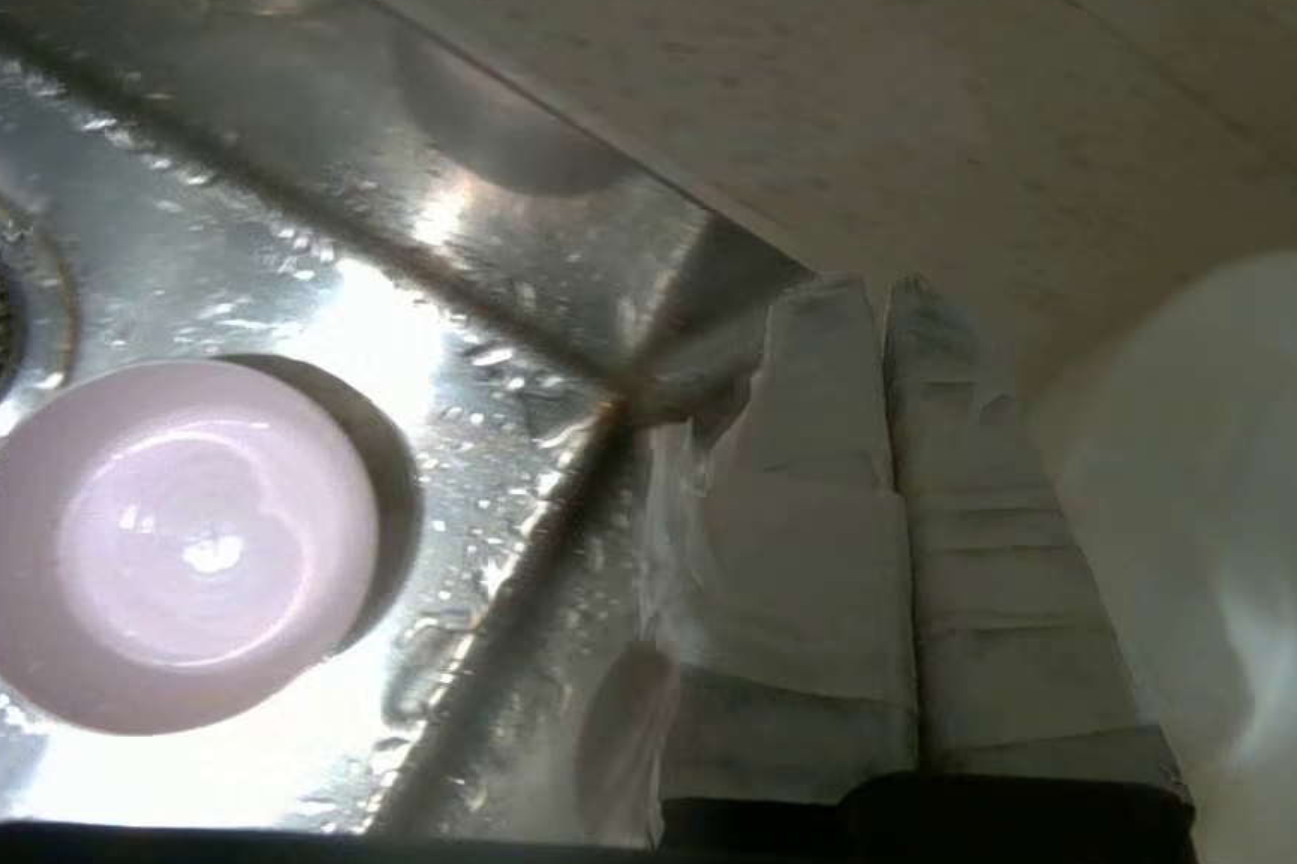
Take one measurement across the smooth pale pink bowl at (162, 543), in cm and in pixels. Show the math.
Real size ≈ 13.1 cm
Edge pixels: (58, 399), (271, 692)
Size in the image = √((271 − 58)² + (692 − 399)²) = 362 px
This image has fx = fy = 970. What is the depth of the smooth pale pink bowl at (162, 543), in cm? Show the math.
Depth = focal length × real size ÷ size in the image = 970 × 13.1 ÷ 362 = 35.1 cm
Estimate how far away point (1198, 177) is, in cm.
24.9
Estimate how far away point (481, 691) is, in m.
0.376
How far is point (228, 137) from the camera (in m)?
0.365
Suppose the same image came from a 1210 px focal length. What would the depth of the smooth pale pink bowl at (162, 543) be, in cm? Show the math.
Depth = focal length × real size ÷ size in the image = 1210 × 13.1 ÷ 362 = 43.8 cm
